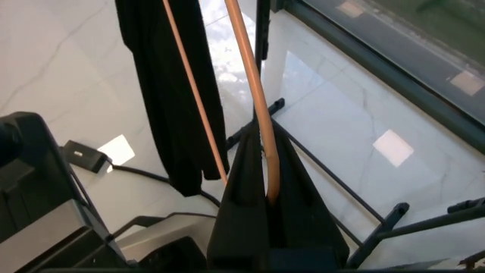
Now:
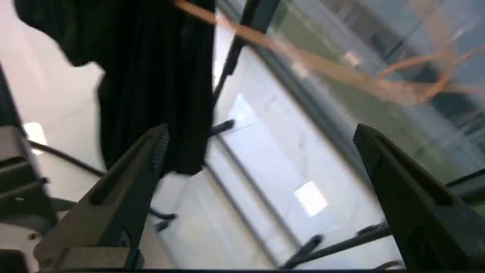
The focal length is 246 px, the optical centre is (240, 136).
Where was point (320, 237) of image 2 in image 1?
[404, 205]
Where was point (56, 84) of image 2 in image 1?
[117, 108]
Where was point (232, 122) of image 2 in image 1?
[282, 101]
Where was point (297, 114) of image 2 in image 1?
[354, 71]
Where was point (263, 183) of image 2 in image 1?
[328, 158]
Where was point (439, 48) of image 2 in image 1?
out of view
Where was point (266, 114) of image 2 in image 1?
[317, 80]
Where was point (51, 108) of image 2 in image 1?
[120, 130]
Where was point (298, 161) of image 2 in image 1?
[364, 124]
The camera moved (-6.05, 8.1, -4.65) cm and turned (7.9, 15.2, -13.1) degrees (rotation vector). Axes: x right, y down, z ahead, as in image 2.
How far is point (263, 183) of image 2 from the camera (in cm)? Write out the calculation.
In image 1: (328, 158)
Lens distortion: small
With the camera's turn undone = (328, 158) rotated by (-7.9, -15.2, 13.1) degrees = (250, 202)
Shift in y = 202 − 183 = 19 px
Pixels from centre = 202 − 136 = 66 px
Depth = (focal length × move down − pixels from centre × move ahead) ÷ shift = (246 × 8.1 − 66 × (-4.65)) ÷ 19 = (1992.6 − (-306.9)) ÷ 19 = 2299.5 ÷ 19 = 121.0 cm
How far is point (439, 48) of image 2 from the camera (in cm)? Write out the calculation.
In image 1: out of view, so can't triangulate
Depth ≈ 102.6 cm
